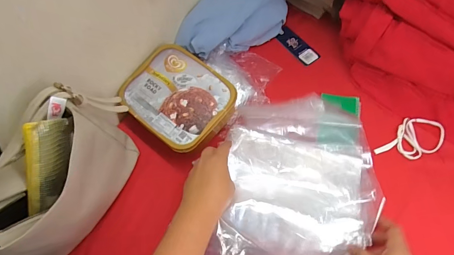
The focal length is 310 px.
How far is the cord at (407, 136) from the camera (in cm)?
60.6
